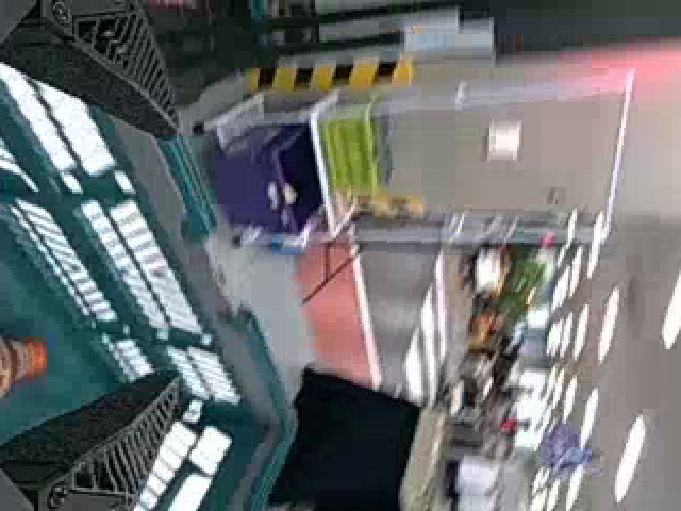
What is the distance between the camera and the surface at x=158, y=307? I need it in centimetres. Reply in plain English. About 44.2 cm.
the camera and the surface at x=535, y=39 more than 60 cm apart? Yes
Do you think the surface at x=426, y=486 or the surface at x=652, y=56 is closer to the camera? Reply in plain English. Closer: the surface at x=652, y=56
